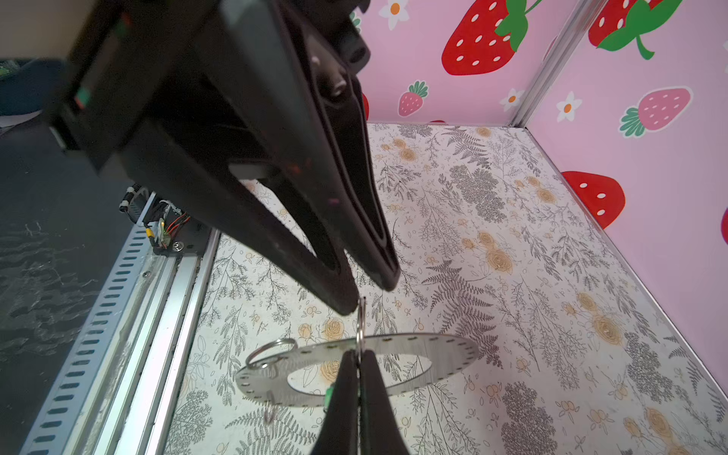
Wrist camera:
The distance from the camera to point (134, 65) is 6.2 cm.
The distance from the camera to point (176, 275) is 37.8 cm.
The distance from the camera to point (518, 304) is 39.9 cm.
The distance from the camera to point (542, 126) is 67.2 cm.
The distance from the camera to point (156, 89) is 6.3 cm.
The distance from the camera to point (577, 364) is 35.6 cm.
